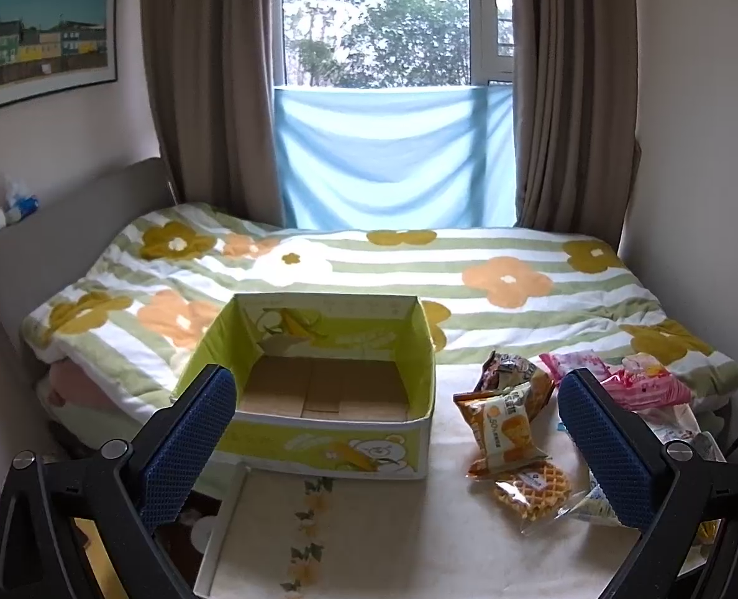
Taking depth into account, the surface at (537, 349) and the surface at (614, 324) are 27.4 centimetres apart.
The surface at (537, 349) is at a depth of 88.1 centimetres.
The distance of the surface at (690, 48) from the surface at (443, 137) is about 109.2 centimetres.
